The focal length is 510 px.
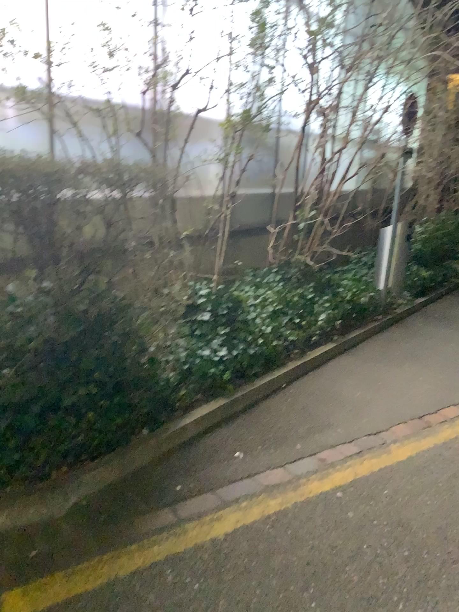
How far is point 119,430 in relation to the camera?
2.62 metres

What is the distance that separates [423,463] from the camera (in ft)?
9.25

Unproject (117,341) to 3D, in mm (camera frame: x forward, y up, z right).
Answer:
(2479, -208, -543)

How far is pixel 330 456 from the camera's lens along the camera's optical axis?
2.82 m

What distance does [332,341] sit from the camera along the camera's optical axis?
4.40 meters

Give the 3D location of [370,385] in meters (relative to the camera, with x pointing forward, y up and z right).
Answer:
(3.78, -0.64, 1.06)

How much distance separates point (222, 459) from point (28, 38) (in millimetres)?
2600

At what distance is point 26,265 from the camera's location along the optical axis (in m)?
2.06

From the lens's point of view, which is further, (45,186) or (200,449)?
(200,449)

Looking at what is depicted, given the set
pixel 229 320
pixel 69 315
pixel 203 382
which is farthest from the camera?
pixel 229 320

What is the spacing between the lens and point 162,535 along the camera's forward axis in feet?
6.97

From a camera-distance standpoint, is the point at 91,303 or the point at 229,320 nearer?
the point at 91,303

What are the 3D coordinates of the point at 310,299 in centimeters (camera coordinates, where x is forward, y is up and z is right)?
(468, 0, 76)

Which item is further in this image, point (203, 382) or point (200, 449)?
point (203, 382)

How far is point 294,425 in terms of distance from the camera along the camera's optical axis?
10.2 ft

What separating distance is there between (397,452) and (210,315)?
152 centimetres

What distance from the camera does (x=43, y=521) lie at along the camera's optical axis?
215 centimetres

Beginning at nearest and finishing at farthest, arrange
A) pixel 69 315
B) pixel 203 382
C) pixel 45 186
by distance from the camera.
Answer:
pixel 45 186 < pixel 69 315 < pixel 203 382

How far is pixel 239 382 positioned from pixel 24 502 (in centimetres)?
162

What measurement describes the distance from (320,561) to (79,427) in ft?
4.12

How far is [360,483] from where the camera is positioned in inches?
103

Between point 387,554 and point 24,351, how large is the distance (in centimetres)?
174

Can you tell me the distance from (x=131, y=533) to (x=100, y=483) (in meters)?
0.36
